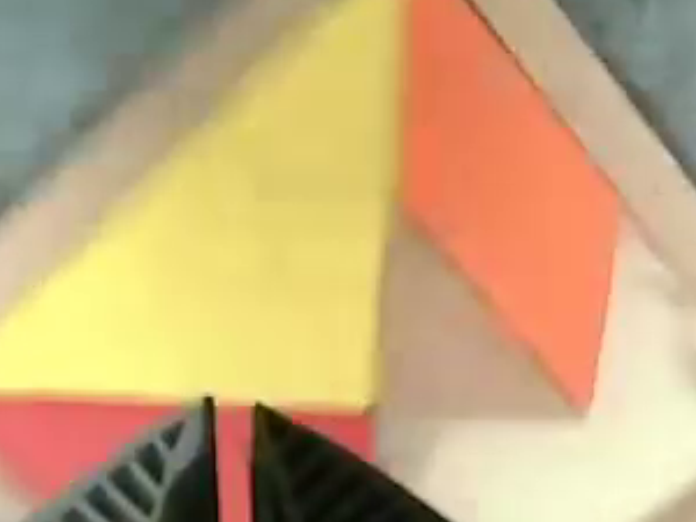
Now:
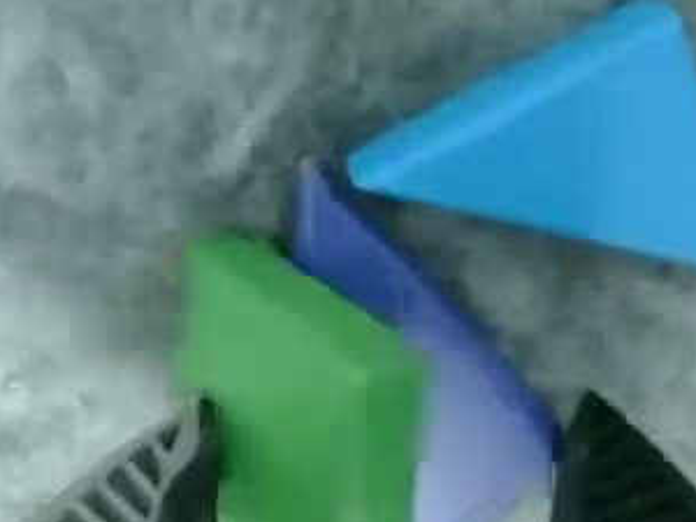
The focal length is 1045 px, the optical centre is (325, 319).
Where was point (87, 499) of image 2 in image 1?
on the gripper
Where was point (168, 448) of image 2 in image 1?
on the gripper
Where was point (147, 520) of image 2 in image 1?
on the gripper
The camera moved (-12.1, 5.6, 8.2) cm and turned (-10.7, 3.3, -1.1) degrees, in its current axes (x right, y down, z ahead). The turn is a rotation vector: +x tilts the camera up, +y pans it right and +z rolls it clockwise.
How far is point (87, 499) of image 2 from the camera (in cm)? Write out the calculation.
In image 1: it moves with the camera, so can't triangulate
Depth by eye ~ 10.6 cm
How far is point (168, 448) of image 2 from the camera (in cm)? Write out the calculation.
In image 1: it moves with the camera, so can't triangulate
Depth by eye ~ 11.6 cm
